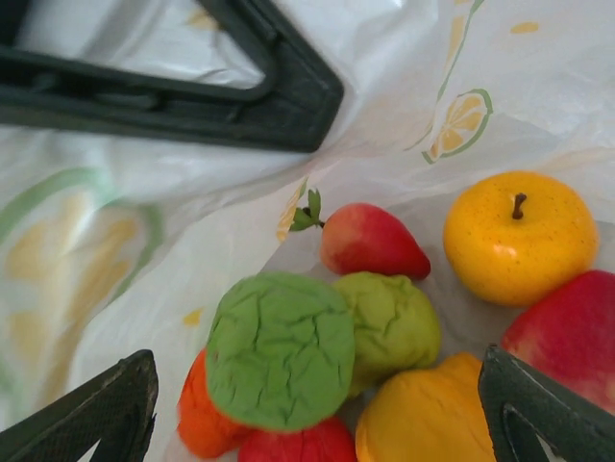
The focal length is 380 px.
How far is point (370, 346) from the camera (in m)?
0.19
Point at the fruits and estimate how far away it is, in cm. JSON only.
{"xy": [384, 327], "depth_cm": 19.3}
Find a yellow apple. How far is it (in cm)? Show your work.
Pixel: (519, 236)
Edge pixels: (456, 274), (579, 196)
Apparent size = √((579 − 456)² + (274 − 196)²) = 146 px
Physical size ≈ 7.7 cm
Depth = focal length × physical size ÷ apparent size = 380 × 7.7 ÷ 146 = 20.0 cm
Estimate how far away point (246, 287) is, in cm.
16.9
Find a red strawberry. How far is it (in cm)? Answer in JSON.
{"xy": [370, 241], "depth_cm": 23.7}
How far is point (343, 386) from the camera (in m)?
0.16
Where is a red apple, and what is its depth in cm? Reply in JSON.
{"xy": [572, 337], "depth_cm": 17.0}
